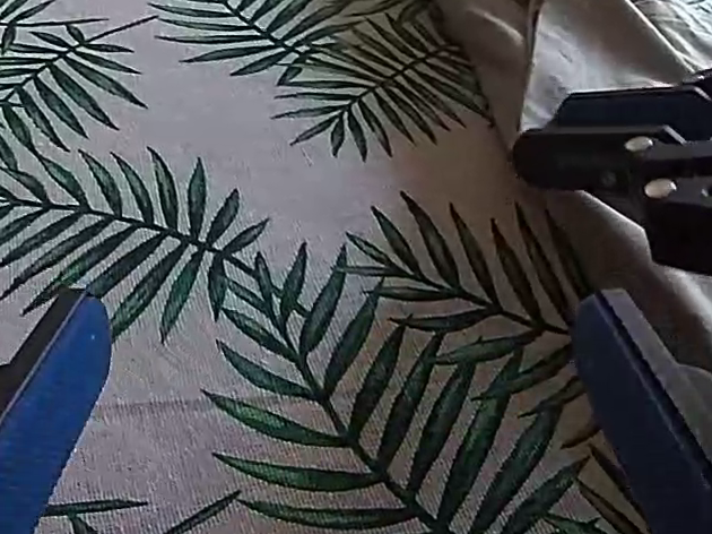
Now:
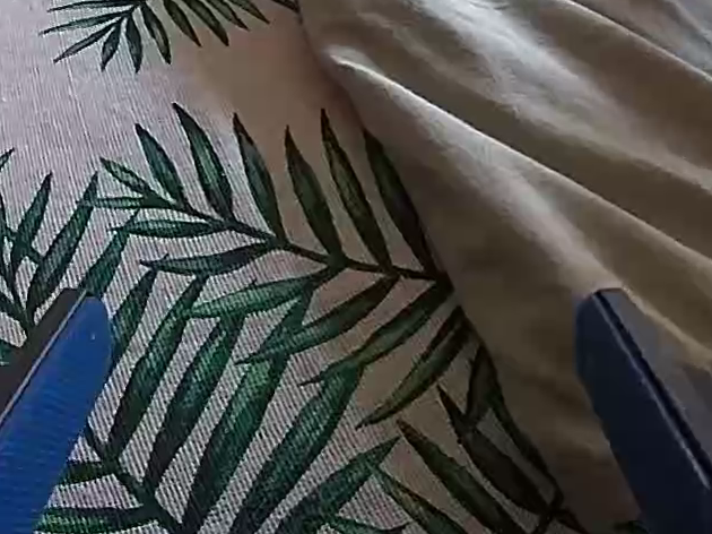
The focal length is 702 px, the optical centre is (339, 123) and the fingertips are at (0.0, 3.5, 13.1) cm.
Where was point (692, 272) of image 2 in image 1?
out of view
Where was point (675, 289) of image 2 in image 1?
out of view
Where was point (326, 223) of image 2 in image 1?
[529, 295]
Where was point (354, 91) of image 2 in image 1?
[547, 192]
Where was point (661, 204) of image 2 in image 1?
out of view
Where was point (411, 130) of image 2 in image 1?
[597, 228]
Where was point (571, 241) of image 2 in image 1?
out of view
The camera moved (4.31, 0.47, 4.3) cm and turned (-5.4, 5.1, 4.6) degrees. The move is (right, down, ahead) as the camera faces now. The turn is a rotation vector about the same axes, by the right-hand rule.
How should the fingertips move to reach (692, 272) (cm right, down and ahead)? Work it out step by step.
Same point in image 1: out of view, so can't triangulate
Depth ≈ 14.0 cm
Right of the camera ≈ 7.9 cm
Down from the camera ≈ 3.3 cm
Offset = (right, down, depth) - fingertips = (7.9, 3.3, 14.0) - (0.0, 3.5, 13.1) = (7.9, -0.2, 0.9) cm
Between the fingers? no
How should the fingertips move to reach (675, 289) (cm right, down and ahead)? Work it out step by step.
Same point in image 1: out of view, so can't triangulate
Depth ≈ 13.9 cm
Right of the camera ≈ 7.4 cm
Down from the camera ≈ 3.7 cm
Offset = (right, down, depth) - fingertips = (7.4, 3.7, 13.9) - (0.0, 3.5, 13.1) = (7.4, 0.2, 0.8) cm
Between the fingers? no
